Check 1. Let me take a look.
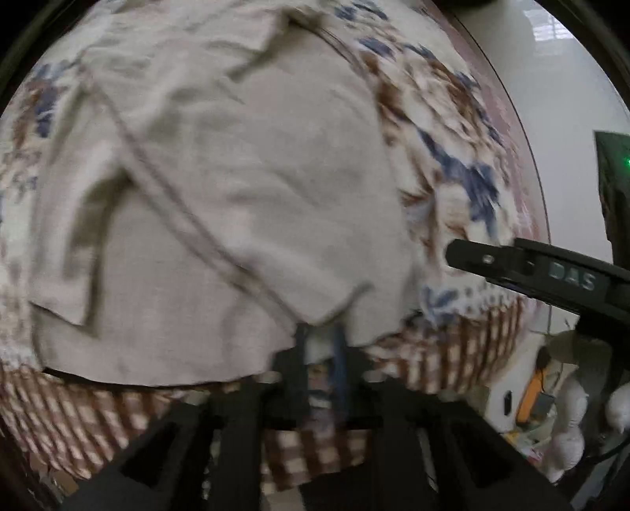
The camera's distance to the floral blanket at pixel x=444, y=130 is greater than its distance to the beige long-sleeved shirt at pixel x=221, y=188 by 5.4 cm.
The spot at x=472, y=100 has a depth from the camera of 21.2 cm.
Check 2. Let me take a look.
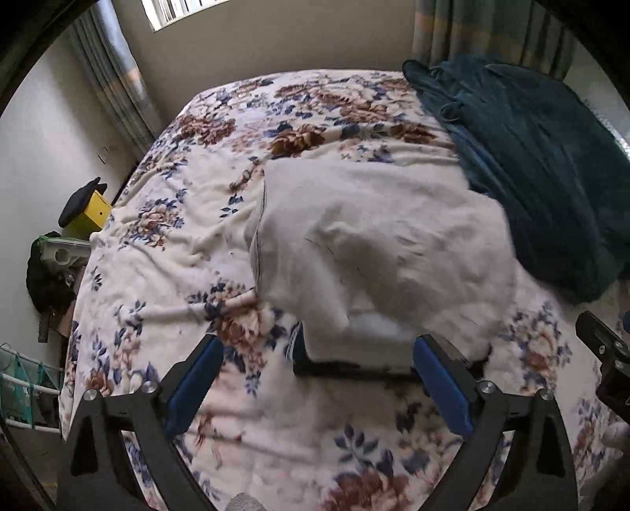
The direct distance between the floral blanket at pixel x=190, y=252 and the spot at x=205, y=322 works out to 14.5 cm.
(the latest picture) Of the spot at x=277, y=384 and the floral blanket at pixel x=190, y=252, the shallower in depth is the spot at x=277, y=384.
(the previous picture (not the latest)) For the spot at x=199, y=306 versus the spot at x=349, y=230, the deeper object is the spot at x=349, y=230.
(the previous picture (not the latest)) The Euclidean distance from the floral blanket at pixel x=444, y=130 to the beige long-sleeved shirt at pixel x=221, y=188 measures 21.3 cm.
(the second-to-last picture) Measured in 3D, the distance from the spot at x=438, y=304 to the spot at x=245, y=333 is 15.7 cm.
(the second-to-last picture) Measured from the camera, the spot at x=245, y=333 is 13.4 cm away.
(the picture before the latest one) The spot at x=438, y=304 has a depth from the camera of 18.5 cm.
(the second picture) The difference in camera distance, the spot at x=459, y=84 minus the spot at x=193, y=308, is 13.4 cm.
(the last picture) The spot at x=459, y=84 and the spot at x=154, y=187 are 98.5 cm apart.
